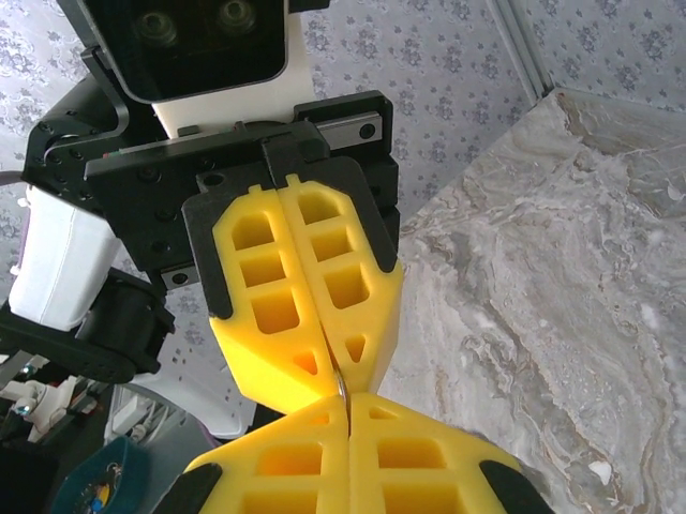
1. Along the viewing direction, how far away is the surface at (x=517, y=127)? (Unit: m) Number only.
0.797
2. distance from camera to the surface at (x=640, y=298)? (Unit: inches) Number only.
19.1
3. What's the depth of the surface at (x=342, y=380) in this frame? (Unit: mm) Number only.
95
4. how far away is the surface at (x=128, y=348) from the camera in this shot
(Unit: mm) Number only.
415
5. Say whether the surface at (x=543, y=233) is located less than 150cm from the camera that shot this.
Yes.
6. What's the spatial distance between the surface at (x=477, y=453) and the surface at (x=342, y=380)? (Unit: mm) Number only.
37
